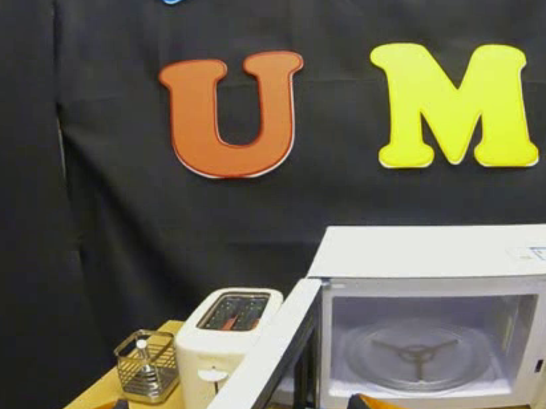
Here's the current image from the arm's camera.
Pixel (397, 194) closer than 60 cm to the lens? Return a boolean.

False

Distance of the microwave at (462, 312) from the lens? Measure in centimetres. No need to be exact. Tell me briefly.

Looks like 62 cm.

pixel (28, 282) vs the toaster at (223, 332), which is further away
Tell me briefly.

I think pixel (28, 282).

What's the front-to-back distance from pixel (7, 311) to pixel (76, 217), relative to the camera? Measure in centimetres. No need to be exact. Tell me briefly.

Looks like 14 cm.

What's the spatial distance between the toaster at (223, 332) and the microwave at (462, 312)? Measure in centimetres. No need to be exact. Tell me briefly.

It's about 39 cm.

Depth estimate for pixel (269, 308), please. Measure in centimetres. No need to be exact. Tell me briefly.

Roughly 57 cm from the viewpoint.

